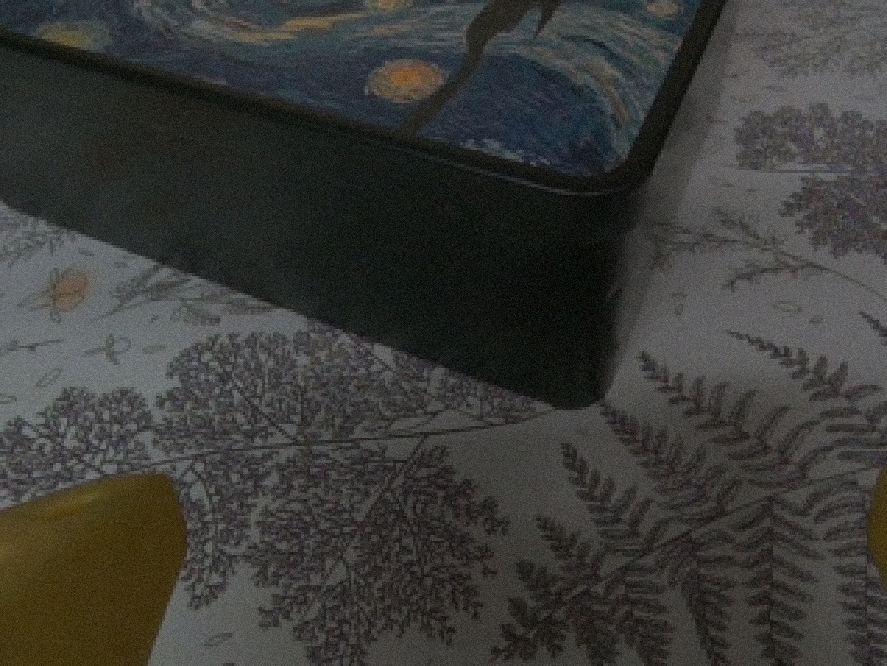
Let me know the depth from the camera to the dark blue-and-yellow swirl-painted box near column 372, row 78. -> 15.9 centimetres
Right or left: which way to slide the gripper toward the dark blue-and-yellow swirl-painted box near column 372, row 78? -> left
